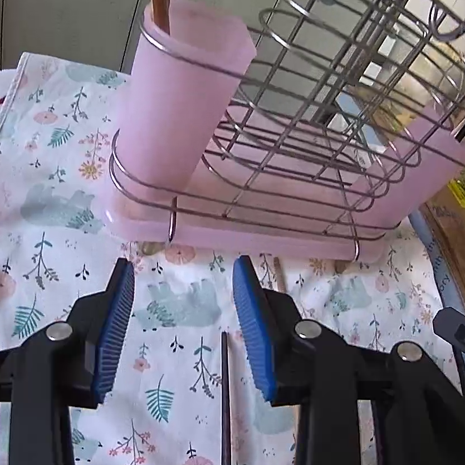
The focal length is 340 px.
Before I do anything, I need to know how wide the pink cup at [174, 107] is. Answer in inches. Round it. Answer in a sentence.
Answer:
Width-wise, the pink cup at [174, 107] comes in at 2 in.
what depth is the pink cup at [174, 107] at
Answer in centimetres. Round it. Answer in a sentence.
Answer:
Looking through the camera, the pink cup at [174, 107] is about 18 cm away.
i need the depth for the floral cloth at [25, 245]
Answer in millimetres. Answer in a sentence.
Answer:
Measured from the camera, the floral cloth at [25, 245] is 232 mm away.
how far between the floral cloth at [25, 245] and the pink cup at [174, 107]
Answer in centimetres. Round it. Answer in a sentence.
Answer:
The vector from the floral cloth at [25, 245] to the pink cup at [174, 107] has a length of 15 cm.
